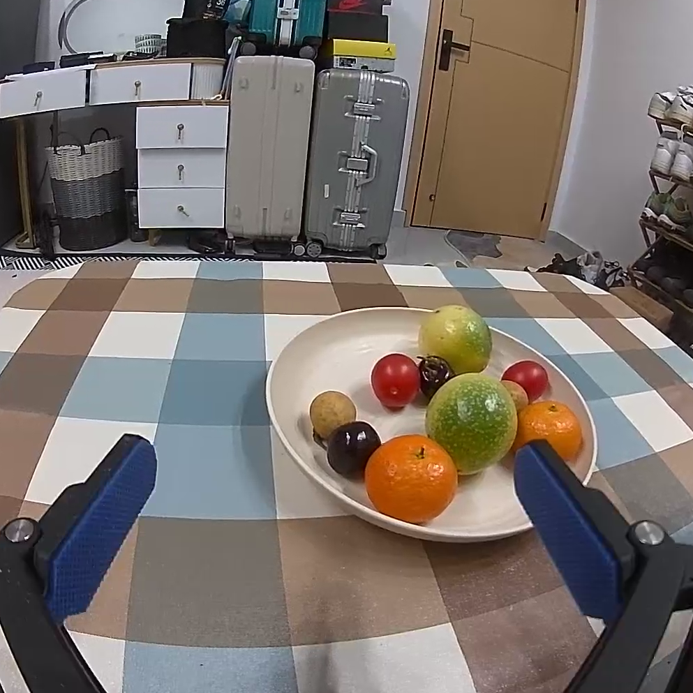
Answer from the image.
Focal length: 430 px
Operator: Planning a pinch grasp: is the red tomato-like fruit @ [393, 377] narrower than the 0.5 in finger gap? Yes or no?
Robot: No.
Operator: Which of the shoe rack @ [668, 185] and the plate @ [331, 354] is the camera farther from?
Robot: Comparing the shoe rack @ [668, 185] with the plate @ [331, 354], the object at greater depth is the shoe rack.
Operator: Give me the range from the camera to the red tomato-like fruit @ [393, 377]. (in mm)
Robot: The red tomato-like fruit @ [393, 377] is at a depth of 251 mm.
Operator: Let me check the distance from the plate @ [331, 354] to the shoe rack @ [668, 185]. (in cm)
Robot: distance from the plate @ [331, 354] to the shoe rack @ [668, 185] is roughly 192.8 cm
